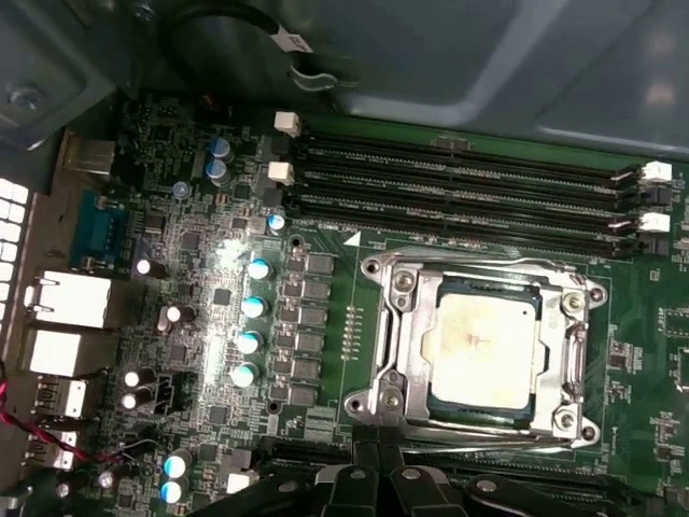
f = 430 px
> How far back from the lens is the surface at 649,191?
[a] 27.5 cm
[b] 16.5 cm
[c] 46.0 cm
[b]
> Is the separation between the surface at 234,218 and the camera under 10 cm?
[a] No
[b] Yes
[a]
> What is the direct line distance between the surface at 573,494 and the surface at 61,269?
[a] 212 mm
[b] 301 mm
[a]
